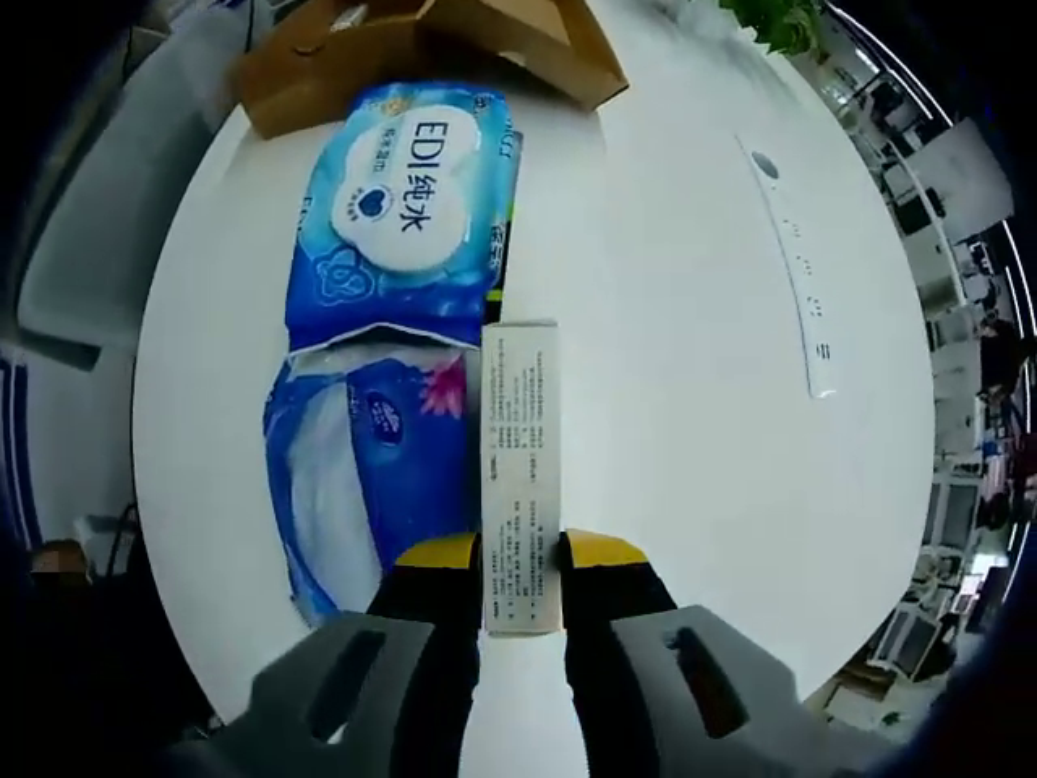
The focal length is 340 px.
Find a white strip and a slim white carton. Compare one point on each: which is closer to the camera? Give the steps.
White strip: pixel (794, 268), depth ≈ 22.6 cm
Slim white carton: pixel (522, 470), depth ≈ 11.3 cm
Depths: 11.3 < 22.6
Answer: slim white carton
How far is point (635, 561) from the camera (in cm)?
8.4
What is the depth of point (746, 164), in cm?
23.9
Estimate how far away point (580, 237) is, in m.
0.197
